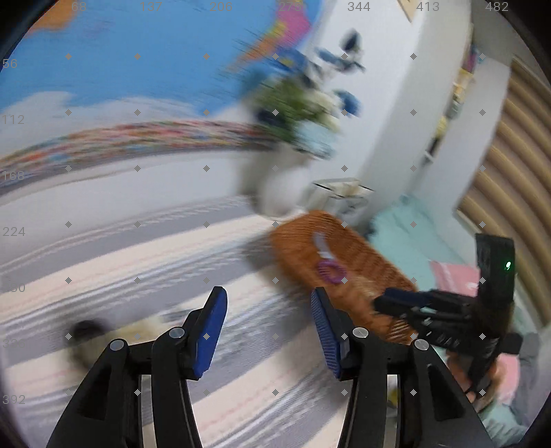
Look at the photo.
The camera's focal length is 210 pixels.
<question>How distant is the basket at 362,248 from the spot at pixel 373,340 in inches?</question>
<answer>14.2 inches</answer>
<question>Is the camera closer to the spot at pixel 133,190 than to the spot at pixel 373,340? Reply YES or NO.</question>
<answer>NO</answer>
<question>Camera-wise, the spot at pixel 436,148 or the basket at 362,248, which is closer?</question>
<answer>the basket at 362,248</answer>
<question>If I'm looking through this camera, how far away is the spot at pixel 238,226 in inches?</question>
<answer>16.5 inches</answer>
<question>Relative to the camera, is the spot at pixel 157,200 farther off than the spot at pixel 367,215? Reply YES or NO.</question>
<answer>NO</answer>
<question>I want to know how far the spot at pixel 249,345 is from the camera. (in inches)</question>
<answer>9.9 inches</answer>
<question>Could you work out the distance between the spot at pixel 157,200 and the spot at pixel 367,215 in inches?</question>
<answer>33.2 inches</answer>
